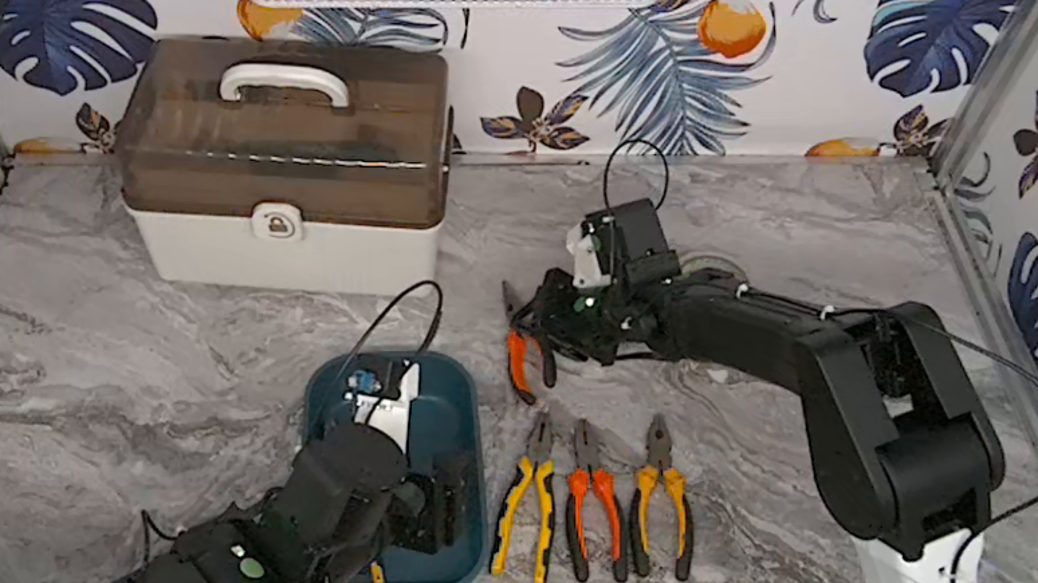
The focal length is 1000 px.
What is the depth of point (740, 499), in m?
0.957
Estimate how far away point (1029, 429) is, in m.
1.028
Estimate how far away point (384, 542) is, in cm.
71.0
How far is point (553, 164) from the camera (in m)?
1.257
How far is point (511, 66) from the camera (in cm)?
115.4
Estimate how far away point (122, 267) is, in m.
1.134
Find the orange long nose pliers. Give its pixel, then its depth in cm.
(581, 480), 95.9 cm
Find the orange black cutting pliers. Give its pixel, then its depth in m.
(660, 467), 0.962 m
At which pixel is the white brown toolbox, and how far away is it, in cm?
(251, 164), 95.2 cm
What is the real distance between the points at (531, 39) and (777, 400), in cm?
47.5
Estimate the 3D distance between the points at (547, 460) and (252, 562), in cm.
41.4
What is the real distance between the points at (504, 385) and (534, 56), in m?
0.387
